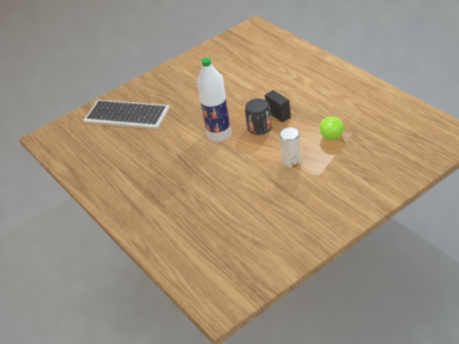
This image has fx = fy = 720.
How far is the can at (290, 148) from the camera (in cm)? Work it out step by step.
Real span ≈ 13.2 cm
Edges: (288, 127), (292, 167)
Span in the image = √((292 − 288)² + (167 − 127)²) = 40 px
Depth = focal length × real span ÷ span in the image = 720 × 13.2 ÷ 40 = 237.6 cm
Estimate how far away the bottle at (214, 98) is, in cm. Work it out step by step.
Real span ≈ 8.5 cm
Edges: (201, 101), (225, 97)
Span in the image = √((225 − 201)² + (101 − 97)²) = 24 px
Depth = focal length × real span ÷ span in the image = 720 × 8.5 ÷ 24 = 255.0 cm
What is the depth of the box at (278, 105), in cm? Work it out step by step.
Real span ≈ 11.9 cm
Edges: (273, 89), (284, 120)
Span in the image = √((284 − 273)² + (120 − 89)²) = 33 px
Depth = focal length × real span ÷ span in the image = 720 × 11.9 ÷ 33 = 259.6 cm
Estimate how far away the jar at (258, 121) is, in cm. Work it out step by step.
Real span ≈ 12.2 cm
Edges: (255, 99), (260, 134)
Span in the image = √((260 − 255)² + (134 − 99)²) = 35 px
Depth = focal length × real span ÷ span in the image = 720 × 12.2 ÷ 35 = 251.0 cm
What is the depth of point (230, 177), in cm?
237.1
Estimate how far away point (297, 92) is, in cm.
267.5
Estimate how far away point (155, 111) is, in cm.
267.1
